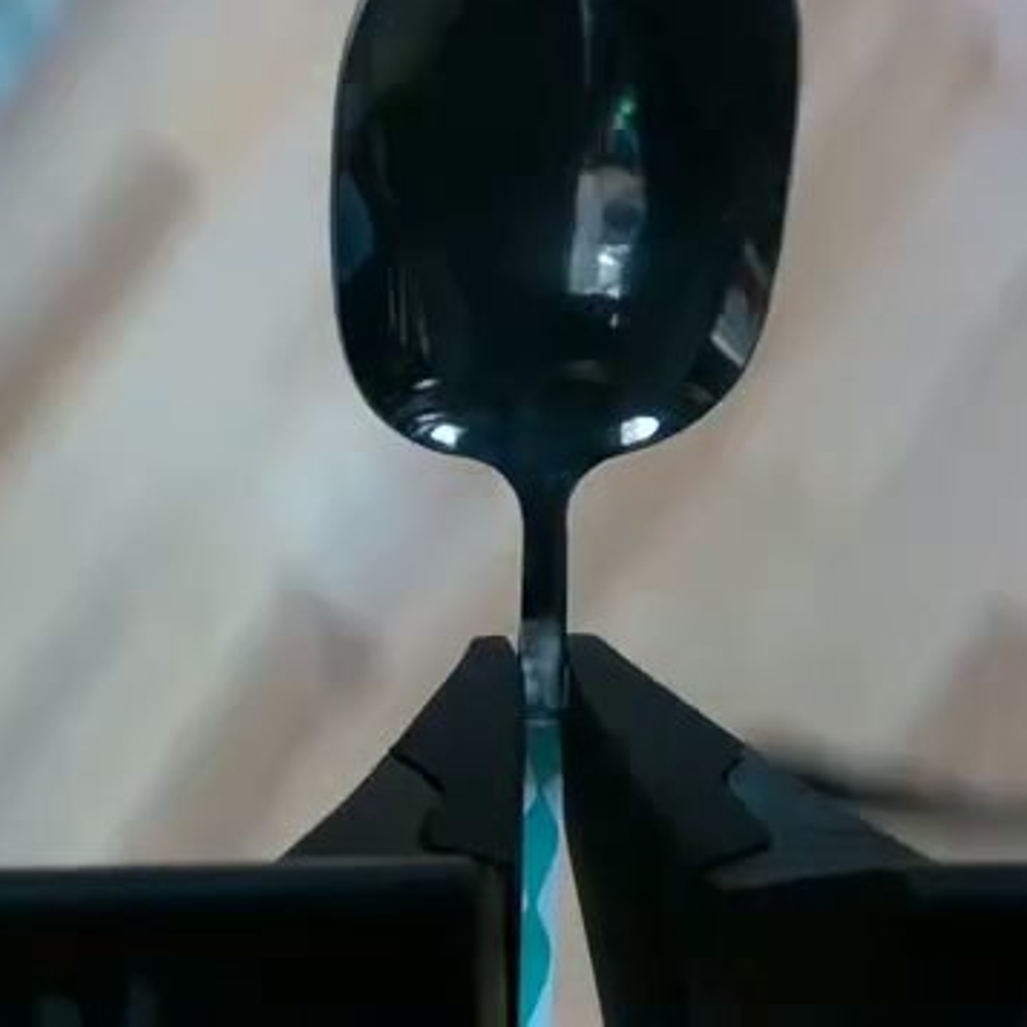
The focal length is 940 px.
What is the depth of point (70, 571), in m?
0.287
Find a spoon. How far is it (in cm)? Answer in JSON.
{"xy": [571, 119], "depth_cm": 9.2}
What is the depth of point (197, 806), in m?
0.275
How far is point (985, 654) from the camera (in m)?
0.258
